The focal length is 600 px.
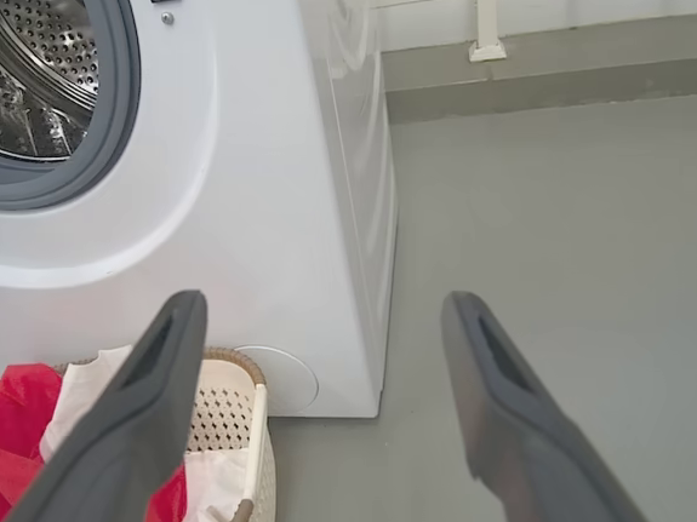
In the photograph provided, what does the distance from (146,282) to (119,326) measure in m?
0.070

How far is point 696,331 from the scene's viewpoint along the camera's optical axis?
0.652m

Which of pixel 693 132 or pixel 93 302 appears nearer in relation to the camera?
pixel 93 302

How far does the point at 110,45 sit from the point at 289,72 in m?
0.129

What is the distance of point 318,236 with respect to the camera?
462 millimetres

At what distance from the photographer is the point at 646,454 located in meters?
0.552

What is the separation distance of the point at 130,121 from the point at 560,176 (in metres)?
0.693

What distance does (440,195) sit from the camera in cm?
93.7

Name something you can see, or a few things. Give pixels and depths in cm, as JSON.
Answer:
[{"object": "white washing machine", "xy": [258, 176], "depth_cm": 43.3}]

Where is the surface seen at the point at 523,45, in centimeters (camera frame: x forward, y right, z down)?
(119.3, 34.8, -43.3)

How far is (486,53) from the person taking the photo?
1.123 m

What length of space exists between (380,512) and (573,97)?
839 mm

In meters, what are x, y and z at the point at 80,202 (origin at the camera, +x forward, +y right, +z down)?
(0.494, -0.230, -0.049)

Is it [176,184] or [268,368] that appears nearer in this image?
[176,184]

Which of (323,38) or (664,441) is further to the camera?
(664,441)

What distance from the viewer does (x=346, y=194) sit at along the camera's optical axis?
464 mm

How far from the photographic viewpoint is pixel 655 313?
0.683 m

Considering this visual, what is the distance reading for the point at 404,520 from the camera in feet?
1.766
